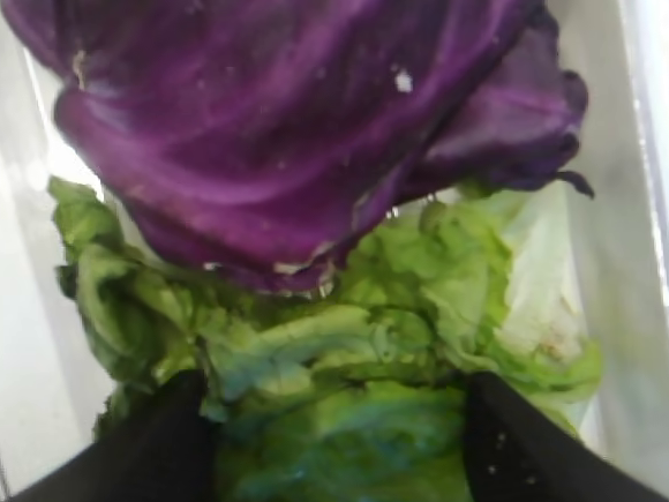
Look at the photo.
Scanning the photo from right to left, which object comes up first: the green frilly lettuce at pixel (428, 290) or the purple cabbage at pixel (291, 115)?
(A) the green frilly lettuce
(B) the purple cabbage
A
Scanning the photo from top to bottom, which of the green frilly lettuce at pixel (428, 290) or the purple cabbage at pixel (291, 115) would you reach last?
(A) the green frilly lettuce
(B) the purple cabbage
A
A person faces the camera. To push the purple cabbage at pixel (291, 115) toward the green frilly lettuce at pixel (428, 290), which way should they slide it, their left or right?
(A) right
(B) left
B
